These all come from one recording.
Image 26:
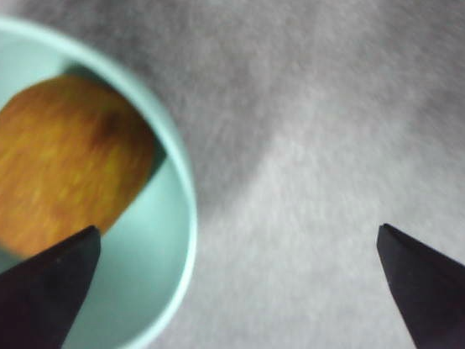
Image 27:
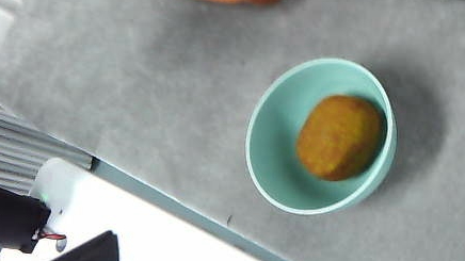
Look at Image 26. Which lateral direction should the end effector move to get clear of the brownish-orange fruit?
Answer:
Right
